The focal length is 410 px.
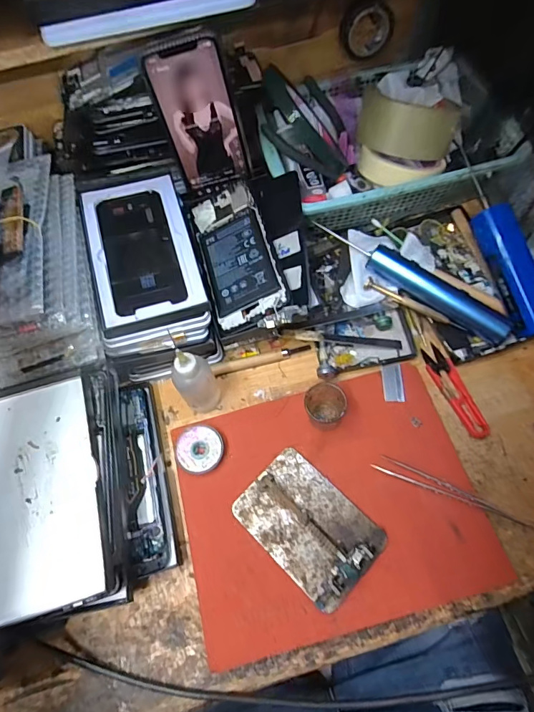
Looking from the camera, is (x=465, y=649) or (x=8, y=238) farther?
(x=465, y=649)

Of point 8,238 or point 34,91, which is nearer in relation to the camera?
point 8,238

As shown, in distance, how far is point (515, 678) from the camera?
0.432m

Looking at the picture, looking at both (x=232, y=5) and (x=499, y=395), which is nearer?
(x=232, y=5)

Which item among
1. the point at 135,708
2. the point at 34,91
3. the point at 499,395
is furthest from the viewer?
the point at 34,91

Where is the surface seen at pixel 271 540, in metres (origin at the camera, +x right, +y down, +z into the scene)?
(0.004, 0.159, 0.356)

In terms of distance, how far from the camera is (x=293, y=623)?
33.1 cm

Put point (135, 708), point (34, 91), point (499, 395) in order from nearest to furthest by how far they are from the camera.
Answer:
point (135, 708) → point (499, 395) → point (34, 91)

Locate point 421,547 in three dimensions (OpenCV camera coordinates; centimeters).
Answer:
(13.1, 16.1, 34.8)

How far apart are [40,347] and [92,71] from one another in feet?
0.917

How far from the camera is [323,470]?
0.380 metres

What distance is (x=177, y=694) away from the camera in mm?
320

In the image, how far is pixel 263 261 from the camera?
0.392 m

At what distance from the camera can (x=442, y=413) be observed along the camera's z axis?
0.396 m

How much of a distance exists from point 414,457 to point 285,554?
0.472 ft

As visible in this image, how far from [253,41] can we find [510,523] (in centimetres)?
53.1

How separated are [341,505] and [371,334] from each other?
17.5 centimetres

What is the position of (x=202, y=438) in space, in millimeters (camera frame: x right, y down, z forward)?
(-60, 77, 389)

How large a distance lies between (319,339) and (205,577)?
0.786ft

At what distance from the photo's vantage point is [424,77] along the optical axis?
0.494 metres

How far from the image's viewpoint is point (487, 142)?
46.7 cm

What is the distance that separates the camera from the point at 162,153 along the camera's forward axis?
1.412 ft

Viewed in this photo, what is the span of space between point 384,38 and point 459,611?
56.1 centimetres
